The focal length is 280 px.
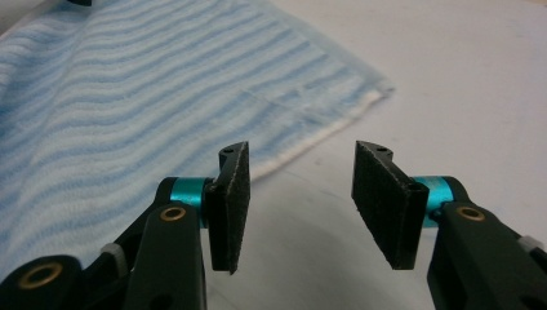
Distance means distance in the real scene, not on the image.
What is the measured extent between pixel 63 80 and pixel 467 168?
251 mm

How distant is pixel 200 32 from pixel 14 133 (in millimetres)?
136

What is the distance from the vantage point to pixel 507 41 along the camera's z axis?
0.561 feet

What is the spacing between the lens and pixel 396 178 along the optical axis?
0.238ft

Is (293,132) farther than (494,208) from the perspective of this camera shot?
Yes

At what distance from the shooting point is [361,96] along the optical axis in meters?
0.157

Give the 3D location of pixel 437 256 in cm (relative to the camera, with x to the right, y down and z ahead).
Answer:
(4.0, 2.4, 6.7)

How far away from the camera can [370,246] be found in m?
0.110

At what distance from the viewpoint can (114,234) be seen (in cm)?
12.2

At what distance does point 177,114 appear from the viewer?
16.4 cm

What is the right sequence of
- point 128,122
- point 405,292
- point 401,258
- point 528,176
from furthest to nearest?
point 128,122 → point 528,176 → point 405,292 → point 401,258

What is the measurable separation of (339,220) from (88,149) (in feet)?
0.457

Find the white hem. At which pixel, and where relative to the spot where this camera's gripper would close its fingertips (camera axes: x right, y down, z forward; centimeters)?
[303,145], offset (0.7, -1.1, 2.9)

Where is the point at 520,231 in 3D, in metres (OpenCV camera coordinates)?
(0.095, 0.030, 0.107)

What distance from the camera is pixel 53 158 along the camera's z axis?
15.3cm

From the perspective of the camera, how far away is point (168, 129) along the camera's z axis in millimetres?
158

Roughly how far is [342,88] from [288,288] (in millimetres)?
111

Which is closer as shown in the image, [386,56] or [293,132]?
[293,132]
